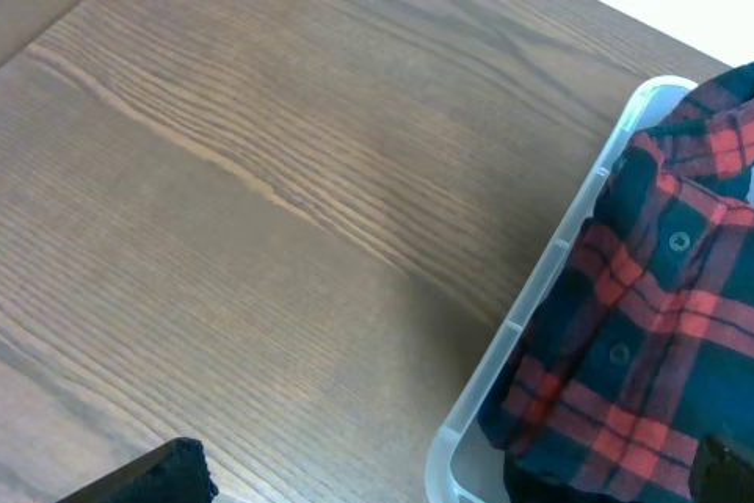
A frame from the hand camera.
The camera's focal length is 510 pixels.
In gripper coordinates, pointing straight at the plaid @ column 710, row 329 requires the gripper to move down.
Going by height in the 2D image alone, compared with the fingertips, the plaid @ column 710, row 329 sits higher.
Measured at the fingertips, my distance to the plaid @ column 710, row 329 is 8.4 in.
